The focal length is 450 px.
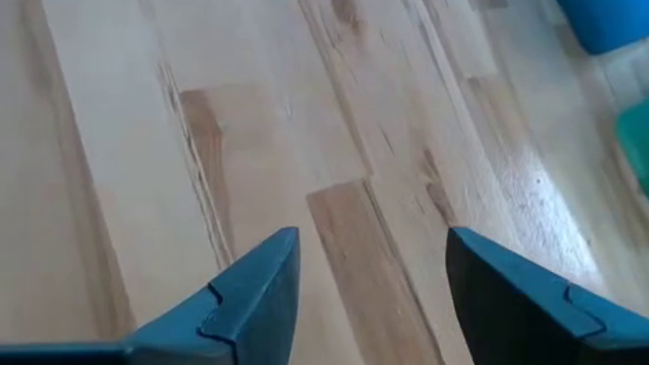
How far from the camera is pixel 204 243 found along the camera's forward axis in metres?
0.195

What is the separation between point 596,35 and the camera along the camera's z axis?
1.186ft

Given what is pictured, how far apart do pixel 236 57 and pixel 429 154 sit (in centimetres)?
12.2

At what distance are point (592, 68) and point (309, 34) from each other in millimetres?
265

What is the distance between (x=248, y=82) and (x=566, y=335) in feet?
0.628

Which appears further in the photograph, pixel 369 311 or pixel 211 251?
pixel 369 311

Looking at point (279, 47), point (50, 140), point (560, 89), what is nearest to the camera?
point (50, 140)

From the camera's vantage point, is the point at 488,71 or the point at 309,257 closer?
the point at 309,257

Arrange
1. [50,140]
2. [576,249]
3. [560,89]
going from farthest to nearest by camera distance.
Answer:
[560,89] > [576,249] > [50,140]

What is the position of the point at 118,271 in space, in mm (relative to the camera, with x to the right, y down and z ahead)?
(-80, 35, 178)

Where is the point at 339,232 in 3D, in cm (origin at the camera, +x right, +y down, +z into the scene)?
(0.8, 2.5, 22.5)

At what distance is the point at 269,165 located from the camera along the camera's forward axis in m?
0.217

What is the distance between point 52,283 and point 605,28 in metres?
0.412

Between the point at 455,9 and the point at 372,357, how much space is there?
236mm

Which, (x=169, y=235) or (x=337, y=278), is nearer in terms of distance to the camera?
(x=169, y=235)

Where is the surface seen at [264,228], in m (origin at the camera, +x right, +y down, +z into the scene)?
(-0.028, 0.021, 0.209)

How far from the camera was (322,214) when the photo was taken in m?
0.223

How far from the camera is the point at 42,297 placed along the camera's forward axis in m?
0.166

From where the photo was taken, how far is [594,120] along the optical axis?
1.145ft

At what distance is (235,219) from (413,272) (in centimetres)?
9.9

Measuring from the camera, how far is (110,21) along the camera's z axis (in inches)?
7.89

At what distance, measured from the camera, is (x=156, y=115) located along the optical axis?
0.655ft

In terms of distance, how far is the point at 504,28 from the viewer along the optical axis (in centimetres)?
32.7
